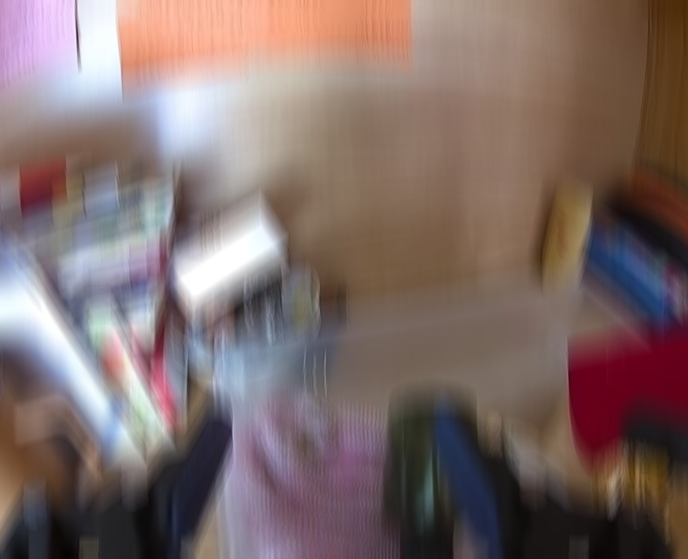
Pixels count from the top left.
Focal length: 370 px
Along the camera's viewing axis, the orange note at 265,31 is 208 mm out.
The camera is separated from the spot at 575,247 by 318 mm.
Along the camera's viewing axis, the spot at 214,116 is 231 mm out.
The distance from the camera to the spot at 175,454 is 81 mm.
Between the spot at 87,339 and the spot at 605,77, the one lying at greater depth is the spot at 605,77.
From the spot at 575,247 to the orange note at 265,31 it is 329 mm.
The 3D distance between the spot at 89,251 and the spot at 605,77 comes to 468 mm.
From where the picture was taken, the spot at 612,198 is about 364 mm away.
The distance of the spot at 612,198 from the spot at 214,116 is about 438 mm.
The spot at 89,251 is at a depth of 151 mm.
